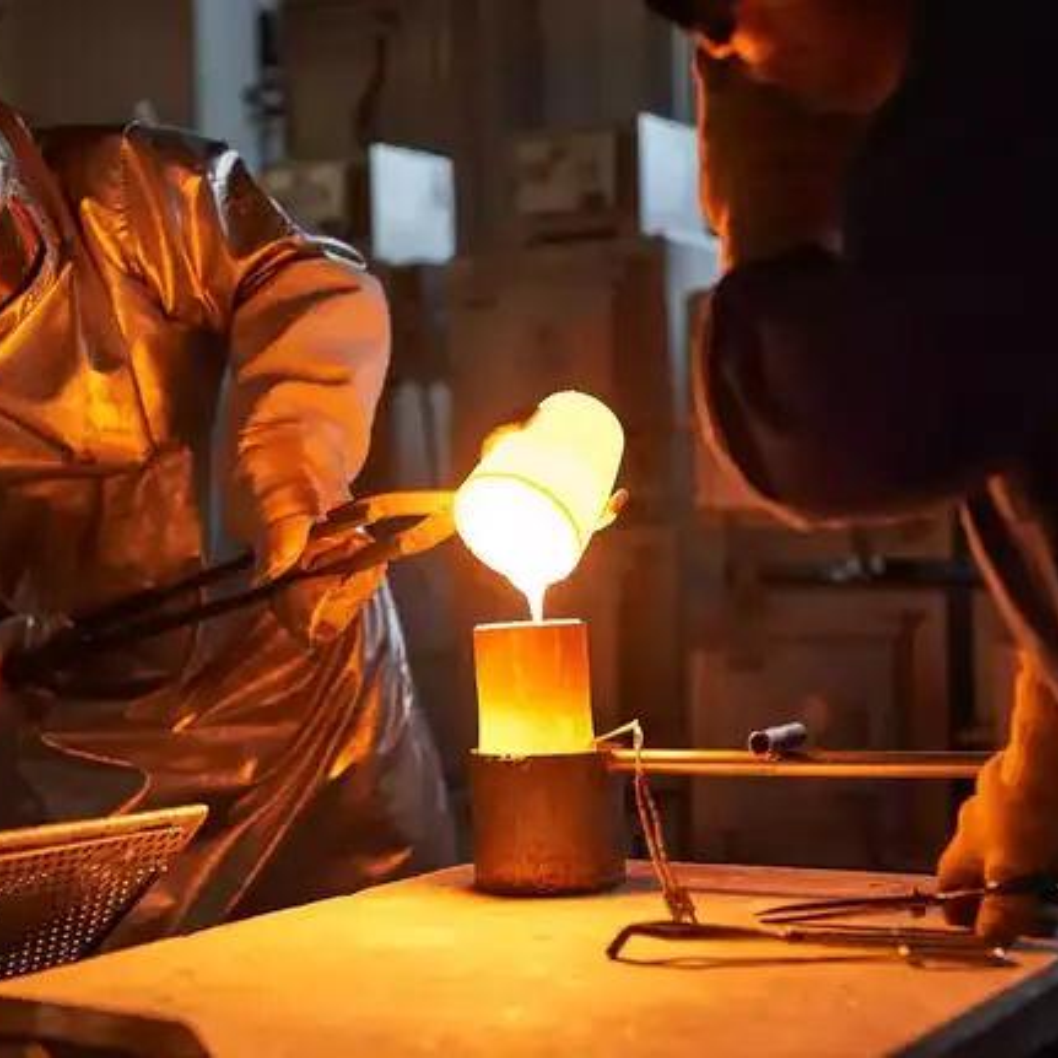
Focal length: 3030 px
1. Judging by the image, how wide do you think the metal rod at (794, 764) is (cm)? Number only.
1.9
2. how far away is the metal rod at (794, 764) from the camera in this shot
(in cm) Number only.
289.8
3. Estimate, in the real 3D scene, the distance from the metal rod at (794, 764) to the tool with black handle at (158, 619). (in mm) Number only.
790
